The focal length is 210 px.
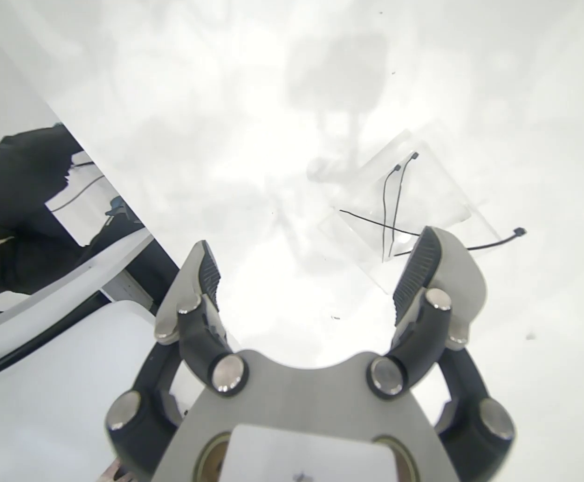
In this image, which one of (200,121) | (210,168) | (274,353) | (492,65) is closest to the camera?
(492,65)

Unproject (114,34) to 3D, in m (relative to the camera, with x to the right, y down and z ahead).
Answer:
(-0.146, -0.172, 0.173)

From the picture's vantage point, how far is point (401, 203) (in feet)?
0.572

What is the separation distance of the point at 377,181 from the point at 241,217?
5.88 inches

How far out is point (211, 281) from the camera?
0.359ft

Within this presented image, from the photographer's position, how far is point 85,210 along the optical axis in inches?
56.36

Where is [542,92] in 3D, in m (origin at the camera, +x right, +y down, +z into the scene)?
(0.158, -0.094, 0.110)

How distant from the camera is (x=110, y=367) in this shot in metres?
0.336

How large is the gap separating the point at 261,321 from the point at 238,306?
0.042 metres

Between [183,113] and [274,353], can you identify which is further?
[274,353]

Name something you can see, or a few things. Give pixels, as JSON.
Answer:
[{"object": "clear plastic sheet", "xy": [440, 192]}]

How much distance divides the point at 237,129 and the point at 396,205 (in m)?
0.160

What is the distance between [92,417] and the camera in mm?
323

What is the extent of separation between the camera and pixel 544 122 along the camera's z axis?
11.7cm

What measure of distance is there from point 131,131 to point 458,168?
12.08 inches

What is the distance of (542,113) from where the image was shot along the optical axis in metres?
0.115

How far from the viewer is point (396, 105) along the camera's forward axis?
138 mm

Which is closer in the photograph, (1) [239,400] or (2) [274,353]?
(1) [239,400]
